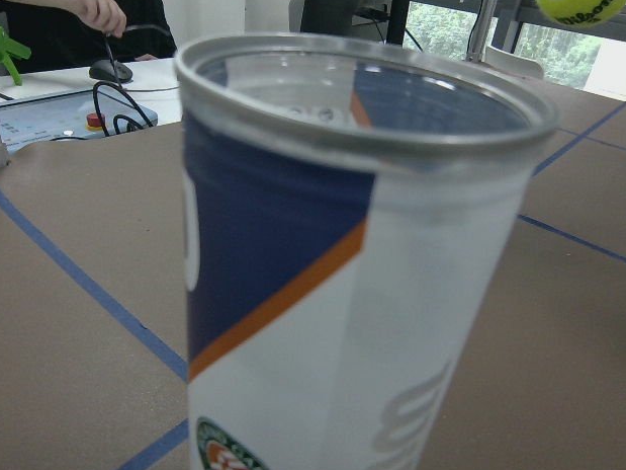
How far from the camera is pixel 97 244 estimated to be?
39.3 centimetres

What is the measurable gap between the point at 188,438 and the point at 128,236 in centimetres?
20.9

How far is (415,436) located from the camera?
0.163 m

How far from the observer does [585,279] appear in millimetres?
431

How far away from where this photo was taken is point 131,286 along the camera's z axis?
35.4 cm

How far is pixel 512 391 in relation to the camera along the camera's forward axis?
1.011 feet

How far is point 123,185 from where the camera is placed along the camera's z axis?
482mm

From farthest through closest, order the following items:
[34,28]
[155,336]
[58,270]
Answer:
[34,28] → [58,270] → [155,336]

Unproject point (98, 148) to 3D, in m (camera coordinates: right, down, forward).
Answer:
(-0.251, -0.101, 0.549)

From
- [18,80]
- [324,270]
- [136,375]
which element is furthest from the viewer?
[18,80]

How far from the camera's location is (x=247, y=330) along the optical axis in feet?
0.435

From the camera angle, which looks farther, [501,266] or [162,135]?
[162,135]

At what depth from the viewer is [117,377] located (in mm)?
283

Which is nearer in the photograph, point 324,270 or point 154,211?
point 324,270

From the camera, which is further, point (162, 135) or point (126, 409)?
point (162, 135)

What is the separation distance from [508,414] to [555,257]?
221 millimetres

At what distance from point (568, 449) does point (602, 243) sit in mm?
290

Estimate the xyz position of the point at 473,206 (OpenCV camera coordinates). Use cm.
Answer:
(4.6, -0.8, 13.4)

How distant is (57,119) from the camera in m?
0.804

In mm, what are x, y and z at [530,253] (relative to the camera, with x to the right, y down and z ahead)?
(212, 18, 458)

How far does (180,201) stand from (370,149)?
1.252 ft

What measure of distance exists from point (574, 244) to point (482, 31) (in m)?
0.922

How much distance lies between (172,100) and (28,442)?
0.905 metres
